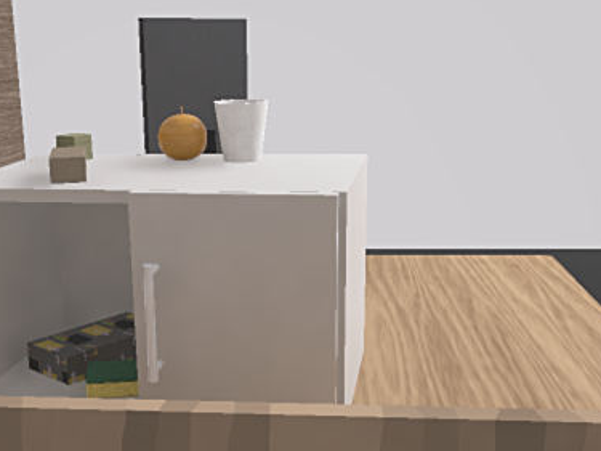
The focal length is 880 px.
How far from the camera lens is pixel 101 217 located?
1.312 m

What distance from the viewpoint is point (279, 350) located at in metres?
0.984

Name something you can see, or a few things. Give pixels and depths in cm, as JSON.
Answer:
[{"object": "cup", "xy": [241, 129], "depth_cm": 116.6}, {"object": "box", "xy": [68, 166], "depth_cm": 103.4}]

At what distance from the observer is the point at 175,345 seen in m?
1.001

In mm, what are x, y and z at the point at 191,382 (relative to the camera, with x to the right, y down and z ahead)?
(-126, 181, 1008)

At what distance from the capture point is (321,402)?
990 mm

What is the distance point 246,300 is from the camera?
977mm

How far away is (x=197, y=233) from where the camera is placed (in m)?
0.969

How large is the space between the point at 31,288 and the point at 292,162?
41.6 cm

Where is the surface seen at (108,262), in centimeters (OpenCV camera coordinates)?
(-29.2, 5.5, 132.5)

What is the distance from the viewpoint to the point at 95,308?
134.5cm

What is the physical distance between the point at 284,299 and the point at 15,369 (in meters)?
0.437

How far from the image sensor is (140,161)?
47.73 inches

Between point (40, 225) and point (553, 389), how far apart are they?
73.9 cm

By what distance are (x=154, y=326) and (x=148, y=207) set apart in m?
0.132
